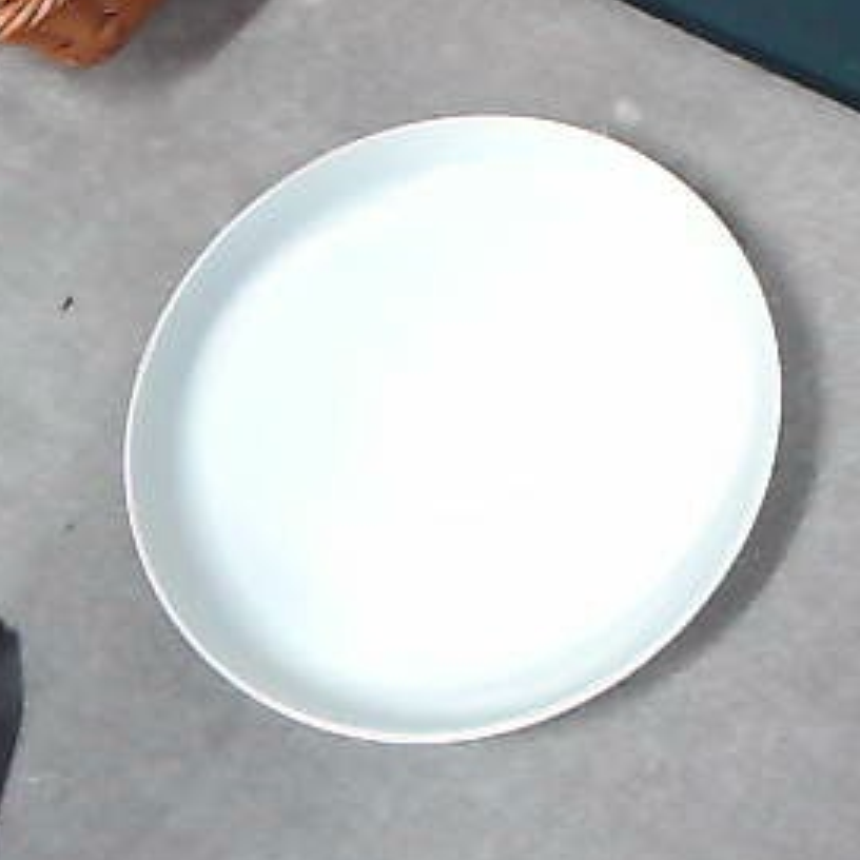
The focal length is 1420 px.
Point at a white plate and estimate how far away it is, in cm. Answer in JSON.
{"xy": [450, 441], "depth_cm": 40.3}
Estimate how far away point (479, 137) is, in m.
0.433
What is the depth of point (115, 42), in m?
0.503
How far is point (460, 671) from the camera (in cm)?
37.2
